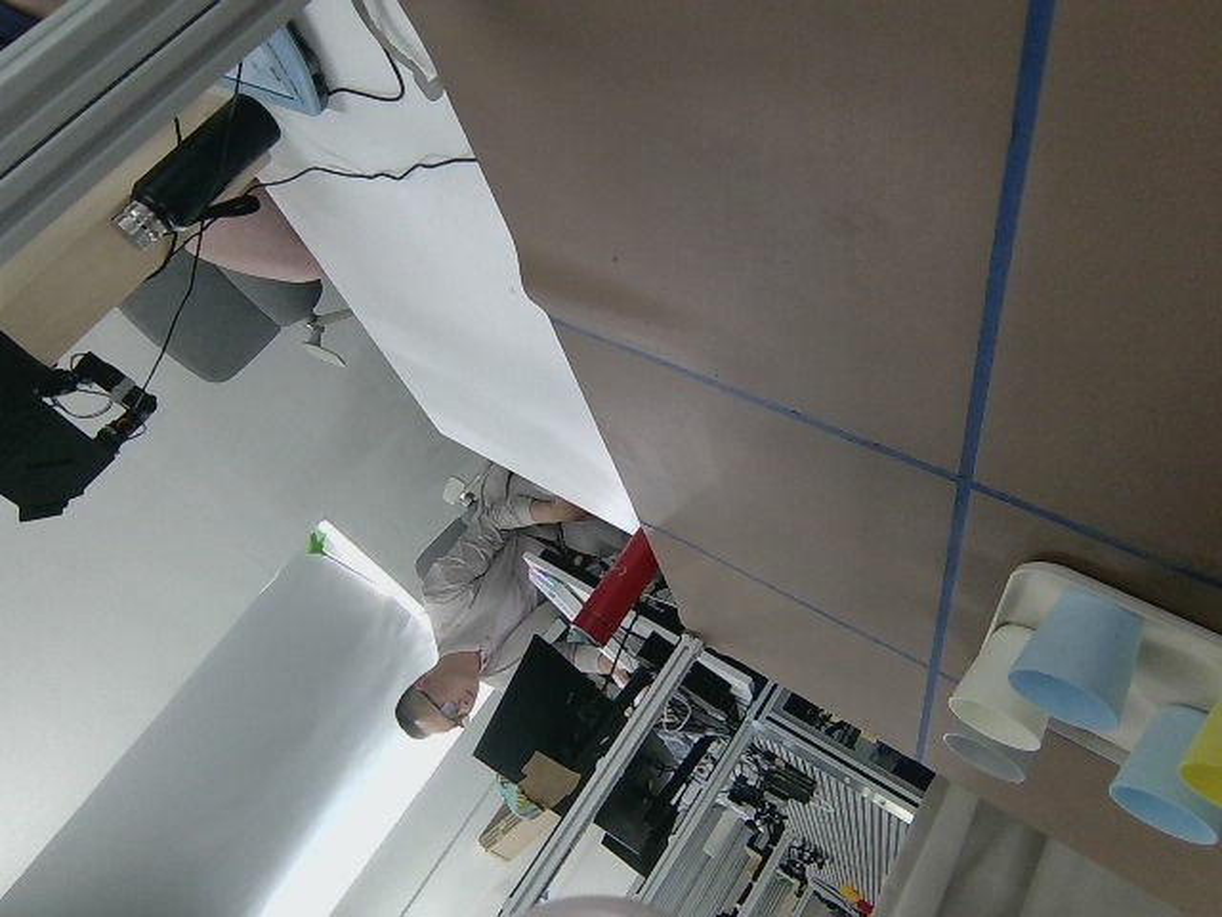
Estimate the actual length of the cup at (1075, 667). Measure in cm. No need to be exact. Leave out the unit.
10
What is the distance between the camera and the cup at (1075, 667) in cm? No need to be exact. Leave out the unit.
61
